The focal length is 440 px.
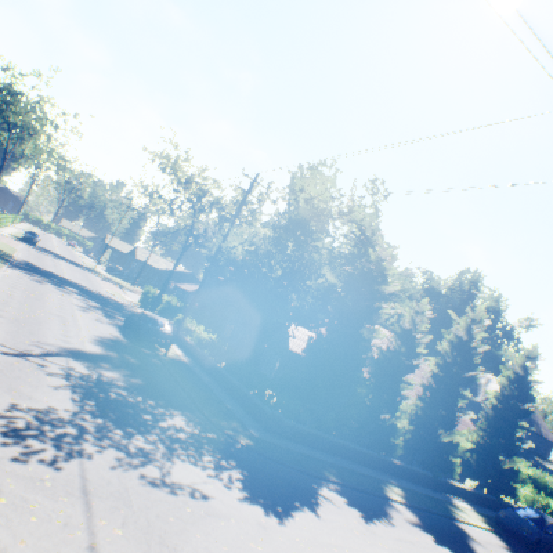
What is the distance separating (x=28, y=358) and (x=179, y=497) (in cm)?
747

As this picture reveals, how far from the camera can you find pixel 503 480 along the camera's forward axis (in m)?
28.9

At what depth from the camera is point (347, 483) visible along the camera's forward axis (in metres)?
17.7

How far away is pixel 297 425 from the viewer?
20.4 m

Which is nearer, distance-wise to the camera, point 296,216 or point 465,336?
point 296,216

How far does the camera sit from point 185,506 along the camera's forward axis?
32.4 ft

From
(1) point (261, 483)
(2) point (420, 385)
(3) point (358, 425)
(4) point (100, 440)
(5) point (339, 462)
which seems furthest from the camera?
(2) point (420, 385)

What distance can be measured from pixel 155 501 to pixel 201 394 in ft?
36.2

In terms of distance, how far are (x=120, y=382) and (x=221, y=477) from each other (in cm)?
628

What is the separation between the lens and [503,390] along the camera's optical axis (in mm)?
30421

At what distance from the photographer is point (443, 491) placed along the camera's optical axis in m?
25.4

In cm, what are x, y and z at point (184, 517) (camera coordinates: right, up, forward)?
(-188, -495, 940)

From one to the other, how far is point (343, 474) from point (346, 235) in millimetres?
14954

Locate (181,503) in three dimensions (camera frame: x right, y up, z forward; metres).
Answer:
(-2.05, -4.92, 9.91)

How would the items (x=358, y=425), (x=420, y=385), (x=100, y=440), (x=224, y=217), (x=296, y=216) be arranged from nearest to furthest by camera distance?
(x=100, y=440) < (x=358, y=425) < (x=296, y=216) < (x=420, y=385) < (x=224, y=217)

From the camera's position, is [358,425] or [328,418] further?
[358,425]

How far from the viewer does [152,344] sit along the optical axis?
27.2 meters

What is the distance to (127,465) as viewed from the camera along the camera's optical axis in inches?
412

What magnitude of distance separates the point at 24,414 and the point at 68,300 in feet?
65.8

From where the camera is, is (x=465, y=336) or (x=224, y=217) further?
(x=224, y=217)

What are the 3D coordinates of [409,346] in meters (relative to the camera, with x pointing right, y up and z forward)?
(7.30, -3.77, 24.26)

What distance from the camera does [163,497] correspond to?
9.83 meters

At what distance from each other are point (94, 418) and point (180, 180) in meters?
39.1
